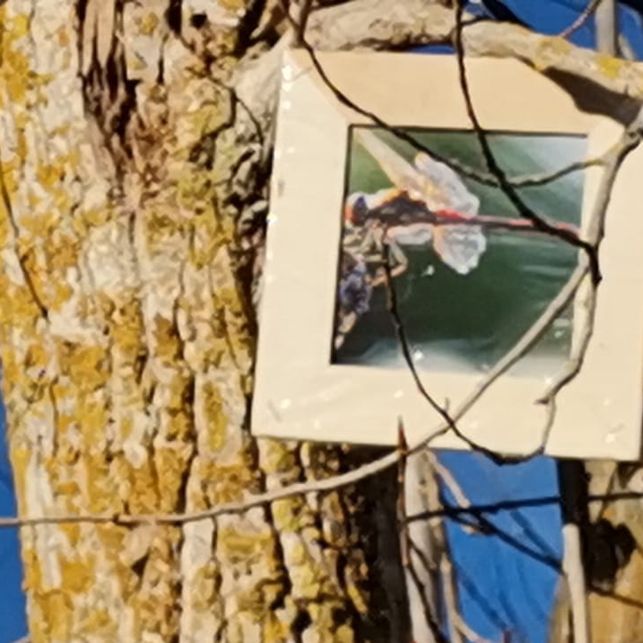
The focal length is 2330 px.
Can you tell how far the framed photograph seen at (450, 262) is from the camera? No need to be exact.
Approximately 1.5 m
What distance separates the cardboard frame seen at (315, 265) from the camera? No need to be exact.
Approximately 1.5 m
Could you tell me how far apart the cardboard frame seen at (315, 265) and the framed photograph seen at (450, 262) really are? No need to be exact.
Approximately 0.1 m
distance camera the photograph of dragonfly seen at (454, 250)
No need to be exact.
Approximately 1.5 m
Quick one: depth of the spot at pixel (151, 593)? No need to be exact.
Approximately 1.6 m
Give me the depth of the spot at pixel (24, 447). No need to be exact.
Approximately 1.7 m
